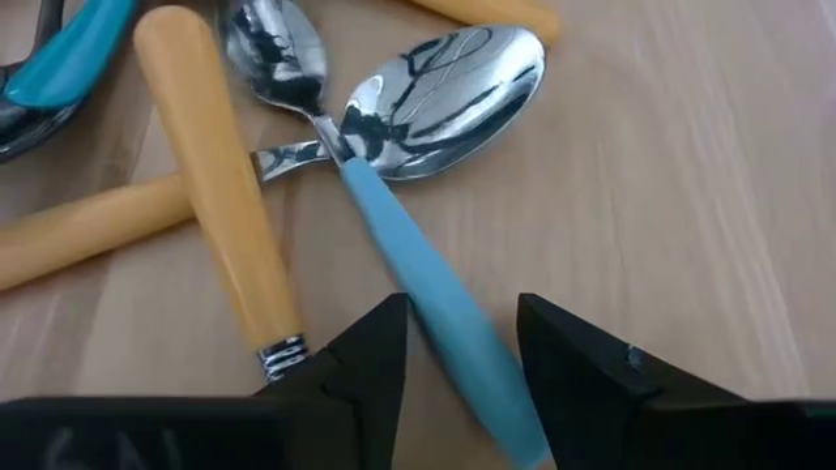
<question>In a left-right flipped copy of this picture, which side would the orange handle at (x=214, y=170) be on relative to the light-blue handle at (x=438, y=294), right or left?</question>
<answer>right</answer>
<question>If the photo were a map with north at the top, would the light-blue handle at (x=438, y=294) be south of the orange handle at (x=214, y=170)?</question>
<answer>yes</answer>
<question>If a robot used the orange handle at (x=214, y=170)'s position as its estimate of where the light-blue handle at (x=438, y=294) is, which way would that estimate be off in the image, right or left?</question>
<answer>left</answer>
